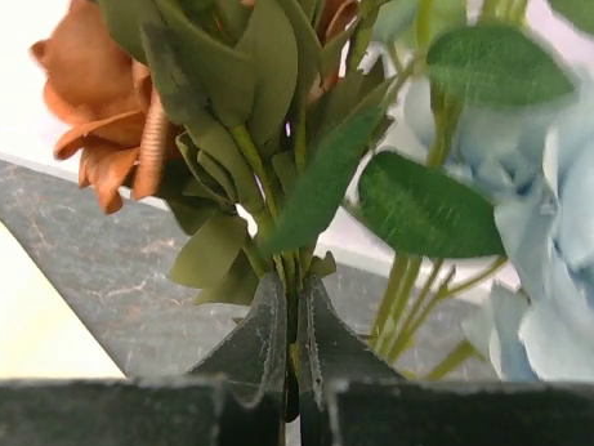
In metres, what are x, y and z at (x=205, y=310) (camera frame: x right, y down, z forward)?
(-0.091, 0.087, 0.504)

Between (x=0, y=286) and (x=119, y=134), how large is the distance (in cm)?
46.9

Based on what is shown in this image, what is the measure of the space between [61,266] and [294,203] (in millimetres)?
480

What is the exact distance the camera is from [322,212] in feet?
0.400

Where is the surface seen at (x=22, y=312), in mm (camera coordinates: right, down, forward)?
(-262, 85, 481)

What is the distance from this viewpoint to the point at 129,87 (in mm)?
110

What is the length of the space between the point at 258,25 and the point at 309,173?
34 millimetres

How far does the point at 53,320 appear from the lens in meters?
0.477

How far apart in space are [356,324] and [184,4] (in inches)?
17.26

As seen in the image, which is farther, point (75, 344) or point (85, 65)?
point (75, 344)

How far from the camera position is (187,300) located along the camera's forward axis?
510 millimetres

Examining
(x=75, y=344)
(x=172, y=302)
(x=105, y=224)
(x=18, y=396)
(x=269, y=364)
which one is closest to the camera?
(x=18, y=396)

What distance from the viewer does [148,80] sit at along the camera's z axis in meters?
0.108

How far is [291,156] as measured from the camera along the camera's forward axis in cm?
11.6

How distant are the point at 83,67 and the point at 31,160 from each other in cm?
60.5

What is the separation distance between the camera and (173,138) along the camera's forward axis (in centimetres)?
11.2

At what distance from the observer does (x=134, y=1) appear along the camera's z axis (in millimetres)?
97

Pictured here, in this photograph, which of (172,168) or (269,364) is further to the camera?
(172,168)

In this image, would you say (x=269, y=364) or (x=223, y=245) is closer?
(x=269, y=364)

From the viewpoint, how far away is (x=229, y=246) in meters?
0.128

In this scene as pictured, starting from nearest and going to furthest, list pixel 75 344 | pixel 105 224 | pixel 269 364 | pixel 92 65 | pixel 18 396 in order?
pixel 18 396
pixel 269 364
pixel 92 65
pixel 75 344
pixel 105 224

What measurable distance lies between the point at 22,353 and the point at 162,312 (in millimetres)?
127

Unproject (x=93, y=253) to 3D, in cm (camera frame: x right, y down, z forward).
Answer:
(-21.9, 3.3, 54.4)
